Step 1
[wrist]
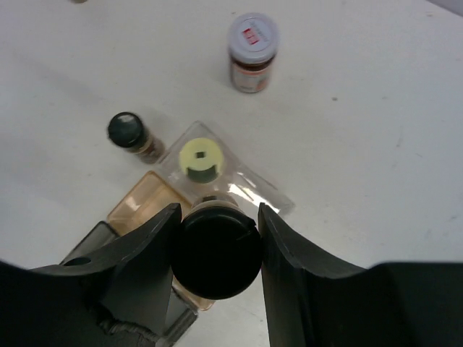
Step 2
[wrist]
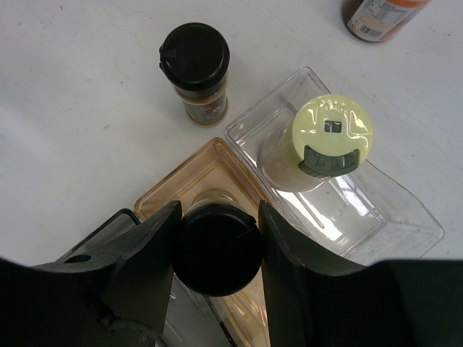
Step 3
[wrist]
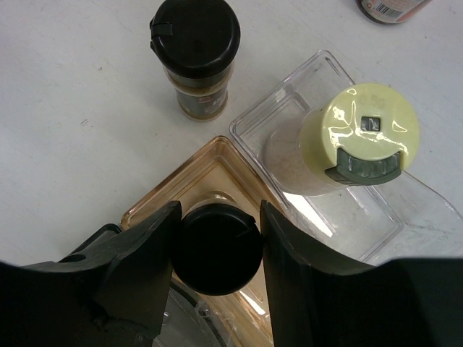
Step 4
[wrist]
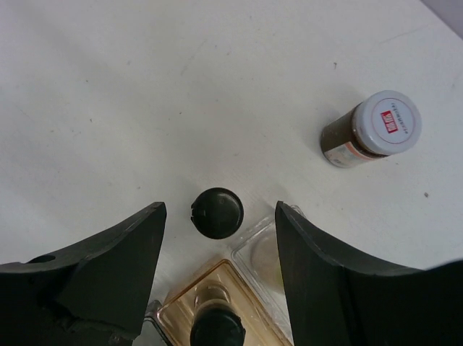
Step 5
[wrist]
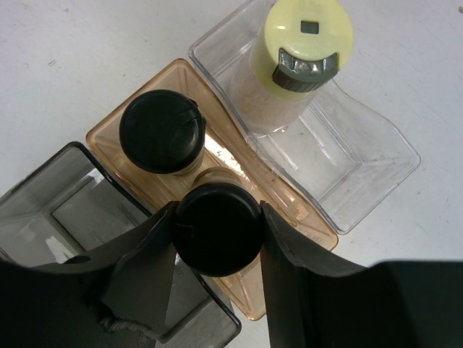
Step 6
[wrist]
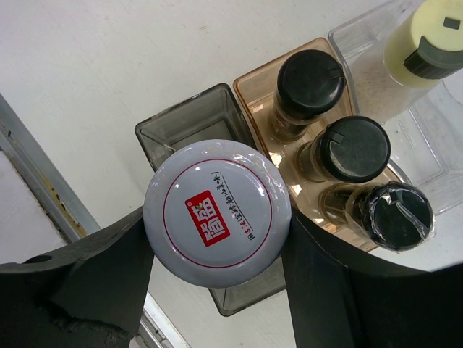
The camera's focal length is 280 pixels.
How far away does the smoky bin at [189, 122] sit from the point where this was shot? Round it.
26 centimetres.
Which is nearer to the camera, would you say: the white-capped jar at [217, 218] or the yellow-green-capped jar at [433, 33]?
The white-capped jar is closer to the camera.
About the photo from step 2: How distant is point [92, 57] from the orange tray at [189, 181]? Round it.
Close to 15 centimetres.
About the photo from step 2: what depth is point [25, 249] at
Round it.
About 26 centimetres.
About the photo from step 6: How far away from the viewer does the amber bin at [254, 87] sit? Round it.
I'd estimate 24 centimetres.
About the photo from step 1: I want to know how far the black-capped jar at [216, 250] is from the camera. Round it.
It's 12 centimetres away.
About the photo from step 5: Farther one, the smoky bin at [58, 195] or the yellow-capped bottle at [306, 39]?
the smoky bin
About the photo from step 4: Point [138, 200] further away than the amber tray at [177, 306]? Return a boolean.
true
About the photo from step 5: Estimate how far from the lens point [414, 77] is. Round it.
Roughly 26 centimetres.
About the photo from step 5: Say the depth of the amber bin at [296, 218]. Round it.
About 23 centimetres.
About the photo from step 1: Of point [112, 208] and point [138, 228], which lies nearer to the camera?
It's point [138, 228].
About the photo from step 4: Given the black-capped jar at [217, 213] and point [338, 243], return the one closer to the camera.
Point [338, 243] is nearer.
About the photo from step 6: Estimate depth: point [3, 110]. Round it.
Close to 29 centimetres.
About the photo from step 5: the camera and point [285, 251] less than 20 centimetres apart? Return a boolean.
true
